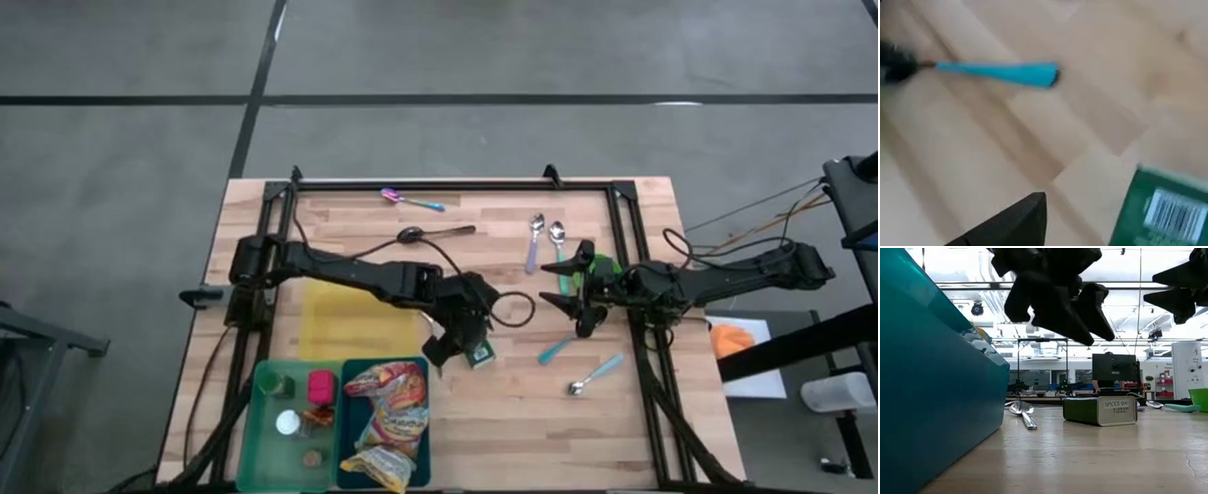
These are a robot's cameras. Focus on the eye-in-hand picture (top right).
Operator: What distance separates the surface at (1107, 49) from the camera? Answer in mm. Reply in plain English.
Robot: The distance from the camera to the surface at (1107, 49) is 258 mm.
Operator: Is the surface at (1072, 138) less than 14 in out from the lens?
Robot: Yes.
